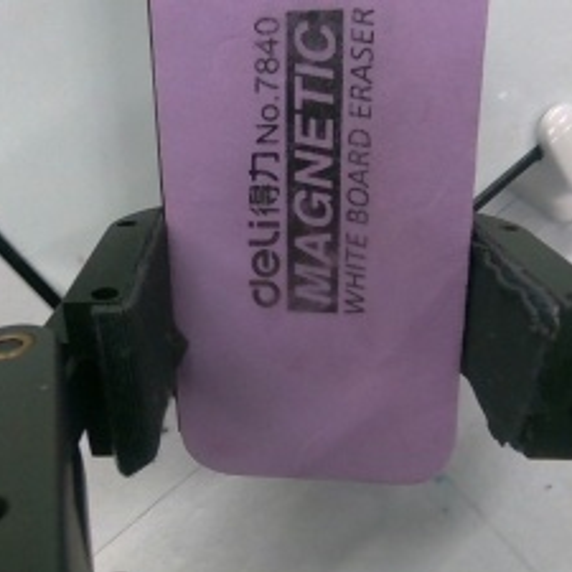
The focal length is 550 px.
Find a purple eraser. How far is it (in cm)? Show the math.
Pixel: (319, 92)
Edge pixels: (171, 241), (469, 241)
Apparent size = 469 - 171 = 298 px
Actual size ≈ 5.3 cm
Depth = focal length * actual size / apparent size = 550 * 5.3 / 298 = 9.8 cm
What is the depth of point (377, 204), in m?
0.10
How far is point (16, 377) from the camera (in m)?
0.07
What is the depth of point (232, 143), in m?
0.10
